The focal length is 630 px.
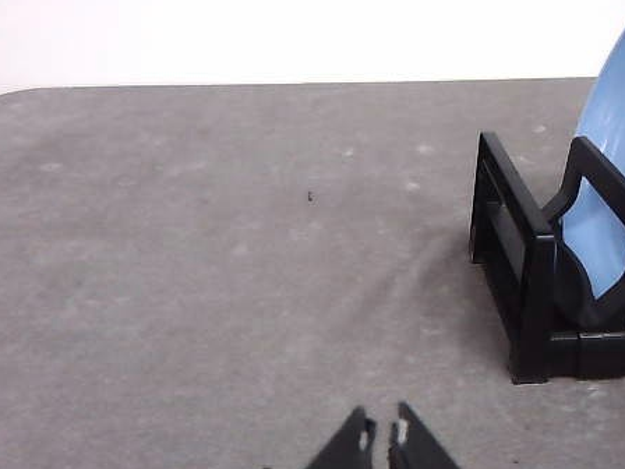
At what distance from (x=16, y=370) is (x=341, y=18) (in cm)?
51.8

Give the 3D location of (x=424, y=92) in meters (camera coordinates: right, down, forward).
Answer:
(0.126, -0.158, 0.710)

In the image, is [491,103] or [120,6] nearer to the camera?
[491,103]

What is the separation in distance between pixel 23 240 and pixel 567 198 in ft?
1.215

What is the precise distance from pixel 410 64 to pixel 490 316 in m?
0.447

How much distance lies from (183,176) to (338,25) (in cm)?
28.3

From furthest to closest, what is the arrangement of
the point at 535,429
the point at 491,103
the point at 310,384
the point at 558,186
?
the point at 491,103 > the point at 558,186 > the point at 310,384 > the point at 535,429

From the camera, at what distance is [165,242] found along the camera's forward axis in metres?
0.459

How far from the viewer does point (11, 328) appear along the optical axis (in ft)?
1.254

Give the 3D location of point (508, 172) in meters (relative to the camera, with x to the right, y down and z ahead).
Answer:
(0.107, -0.034, 0.341)

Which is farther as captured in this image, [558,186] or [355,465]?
[558,186]

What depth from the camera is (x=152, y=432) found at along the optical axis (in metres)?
0.302

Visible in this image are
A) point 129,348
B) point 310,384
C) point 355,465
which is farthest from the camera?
point 129,348

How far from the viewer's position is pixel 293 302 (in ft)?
1.271

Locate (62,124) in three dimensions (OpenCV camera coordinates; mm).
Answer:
(-249, -109, 681)

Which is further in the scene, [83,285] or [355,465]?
[83,285]

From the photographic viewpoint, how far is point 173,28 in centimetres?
73.7

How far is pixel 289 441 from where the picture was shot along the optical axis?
29.0 centimetres

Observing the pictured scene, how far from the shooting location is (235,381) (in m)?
0.328

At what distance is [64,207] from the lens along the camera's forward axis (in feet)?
1.692

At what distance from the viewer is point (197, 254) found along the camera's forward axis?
44.1 centimetres

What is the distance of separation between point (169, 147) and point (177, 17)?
7.74 inches

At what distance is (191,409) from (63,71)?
1.874 feet
